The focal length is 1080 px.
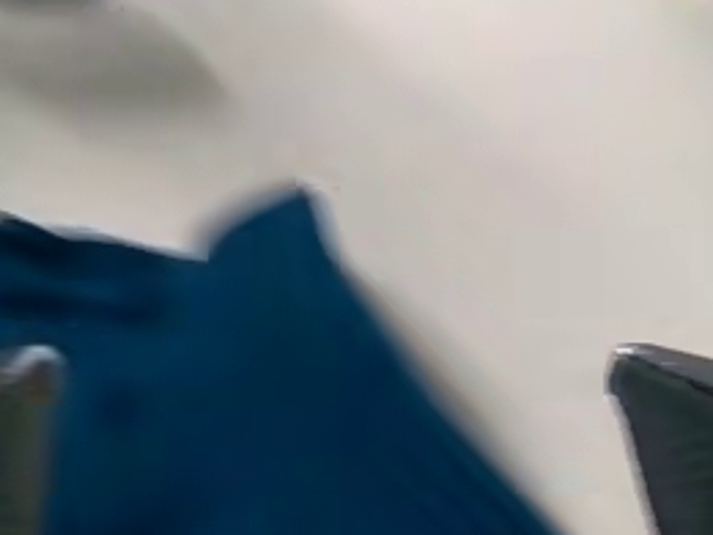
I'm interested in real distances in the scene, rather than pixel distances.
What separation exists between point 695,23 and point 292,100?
0.085 meters

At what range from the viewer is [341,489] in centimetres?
17.6

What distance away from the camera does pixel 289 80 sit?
0.802 ft

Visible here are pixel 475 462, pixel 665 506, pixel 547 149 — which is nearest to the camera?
pixel 665 506

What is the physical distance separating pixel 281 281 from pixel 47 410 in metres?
0.089

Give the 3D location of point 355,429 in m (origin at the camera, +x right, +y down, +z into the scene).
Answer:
(-0.001, 0.027, 0.181)

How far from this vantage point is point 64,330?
8.03 inches

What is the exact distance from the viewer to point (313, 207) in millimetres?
200

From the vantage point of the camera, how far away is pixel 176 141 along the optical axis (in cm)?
24.3

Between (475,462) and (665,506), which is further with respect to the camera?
(475,462)

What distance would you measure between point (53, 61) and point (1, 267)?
0.242 ft

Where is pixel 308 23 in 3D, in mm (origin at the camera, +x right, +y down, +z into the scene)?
(-12, -57, 253)

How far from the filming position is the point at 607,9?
23.1cm

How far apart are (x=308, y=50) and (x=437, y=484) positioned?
0.374ft

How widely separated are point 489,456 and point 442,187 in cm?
5.8

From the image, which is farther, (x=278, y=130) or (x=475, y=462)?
(x=278, y=130)

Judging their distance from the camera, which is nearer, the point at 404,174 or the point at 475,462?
the point at 475,462

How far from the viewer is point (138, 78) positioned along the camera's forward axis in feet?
0.851

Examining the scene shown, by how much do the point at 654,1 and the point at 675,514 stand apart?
157 millimetres

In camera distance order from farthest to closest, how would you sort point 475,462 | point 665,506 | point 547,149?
point 547,149
point 475,462
point 665,506

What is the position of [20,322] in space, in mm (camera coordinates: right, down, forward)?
(-69, 11, 214)

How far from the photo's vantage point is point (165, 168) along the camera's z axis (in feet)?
0.786

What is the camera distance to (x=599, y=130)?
0.701 ft
